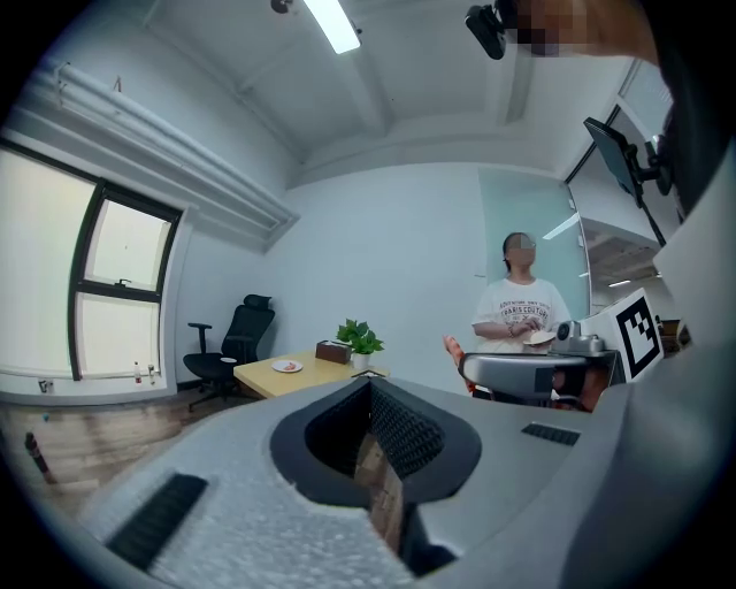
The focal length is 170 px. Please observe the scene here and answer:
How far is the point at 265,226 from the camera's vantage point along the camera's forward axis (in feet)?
6.597

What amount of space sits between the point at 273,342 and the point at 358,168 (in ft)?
7.485

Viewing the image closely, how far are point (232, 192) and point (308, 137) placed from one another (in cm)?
143.5

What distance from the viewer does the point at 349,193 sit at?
1676 mm

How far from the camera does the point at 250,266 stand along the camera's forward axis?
187.9 centimetres

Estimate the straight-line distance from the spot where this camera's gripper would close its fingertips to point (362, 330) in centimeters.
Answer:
90.8

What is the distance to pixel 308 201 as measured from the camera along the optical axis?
1.876 meters

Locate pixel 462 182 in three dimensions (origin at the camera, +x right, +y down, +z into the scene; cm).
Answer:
(84.8, -97.8, 127.0)

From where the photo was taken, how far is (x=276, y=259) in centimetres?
193.5

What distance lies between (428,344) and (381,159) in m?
2.038

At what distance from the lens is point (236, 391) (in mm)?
1344

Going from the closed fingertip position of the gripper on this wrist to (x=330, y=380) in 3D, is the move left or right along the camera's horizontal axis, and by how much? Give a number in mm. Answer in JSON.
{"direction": "left", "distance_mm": 183}

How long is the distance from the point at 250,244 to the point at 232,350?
1.245 metres

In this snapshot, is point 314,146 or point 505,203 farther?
point 314,146

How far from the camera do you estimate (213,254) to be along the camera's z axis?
1443mm

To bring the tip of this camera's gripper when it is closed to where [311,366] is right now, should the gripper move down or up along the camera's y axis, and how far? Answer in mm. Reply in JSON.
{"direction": "down", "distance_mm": 358}

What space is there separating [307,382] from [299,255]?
1.437 m

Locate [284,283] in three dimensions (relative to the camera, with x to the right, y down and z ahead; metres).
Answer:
(-0.919, -0.102, 1.833)

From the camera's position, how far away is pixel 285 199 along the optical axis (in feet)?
6.726

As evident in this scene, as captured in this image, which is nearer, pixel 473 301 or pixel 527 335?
pixel 527 335

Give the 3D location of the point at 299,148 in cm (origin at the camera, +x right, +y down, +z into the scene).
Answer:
(-101.3, -216.8, 207.7)

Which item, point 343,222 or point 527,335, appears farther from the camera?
point 343,222

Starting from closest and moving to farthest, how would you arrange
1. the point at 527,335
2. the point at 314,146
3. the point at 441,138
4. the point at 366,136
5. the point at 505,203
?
the point at 527,335 → the point at 505,203 → the point at 441,138 → the point at 366,136 → the point at 314,146

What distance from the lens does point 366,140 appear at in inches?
72.98

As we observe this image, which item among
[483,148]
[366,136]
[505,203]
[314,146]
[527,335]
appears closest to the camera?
[527,335]

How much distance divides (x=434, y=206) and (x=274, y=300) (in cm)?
191.4

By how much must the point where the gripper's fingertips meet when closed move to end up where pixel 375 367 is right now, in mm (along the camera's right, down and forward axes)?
(43, 395, 880)
